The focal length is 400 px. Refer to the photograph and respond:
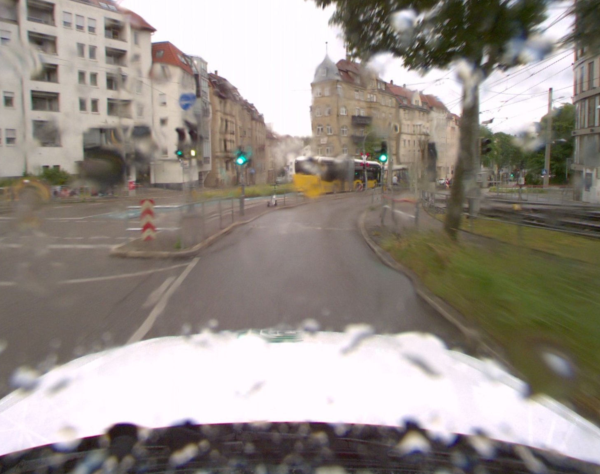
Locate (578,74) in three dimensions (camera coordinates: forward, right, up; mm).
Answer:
(34786, 23602, 13844)

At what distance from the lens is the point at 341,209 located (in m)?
20.7

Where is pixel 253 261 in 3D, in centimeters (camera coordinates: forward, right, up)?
(730, -88, -43)

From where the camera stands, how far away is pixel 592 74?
31436 mm

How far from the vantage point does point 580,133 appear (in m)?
34.2

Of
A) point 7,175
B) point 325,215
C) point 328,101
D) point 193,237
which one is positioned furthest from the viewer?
point 328,101

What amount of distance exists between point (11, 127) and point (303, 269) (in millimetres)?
39407

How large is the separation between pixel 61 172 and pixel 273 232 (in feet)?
109

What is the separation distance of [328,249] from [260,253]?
1.55m

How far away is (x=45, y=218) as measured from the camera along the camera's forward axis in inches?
619

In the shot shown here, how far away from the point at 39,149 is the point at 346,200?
29263 millimetres

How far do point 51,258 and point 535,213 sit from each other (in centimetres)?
1974

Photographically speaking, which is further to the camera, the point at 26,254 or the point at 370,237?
the point at 370,237

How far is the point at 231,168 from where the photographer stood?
233 feet

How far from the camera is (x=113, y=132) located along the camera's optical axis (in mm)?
41028

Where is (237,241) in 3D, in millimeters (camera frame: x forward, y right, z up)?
(9635, -1570, -84)

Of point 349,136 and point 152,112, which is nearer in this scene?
point 152,112

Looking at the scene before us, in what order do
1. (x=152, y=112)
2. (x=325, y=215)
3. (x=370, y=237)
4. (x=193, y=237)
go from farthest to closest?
(x=152, y=112)
(x=325, y=215)
(x=370, y=237)
(x=193, y=237)

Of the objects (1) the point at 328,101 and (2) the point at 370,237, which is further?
(1) the point at 328,101

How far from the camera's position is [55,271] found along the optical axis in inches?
240

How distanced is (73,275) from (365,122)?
233 ft

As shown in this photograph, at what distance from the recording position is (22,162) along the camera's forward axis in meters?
34.7

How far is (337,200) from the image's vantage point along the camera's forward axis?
2894 centimetres
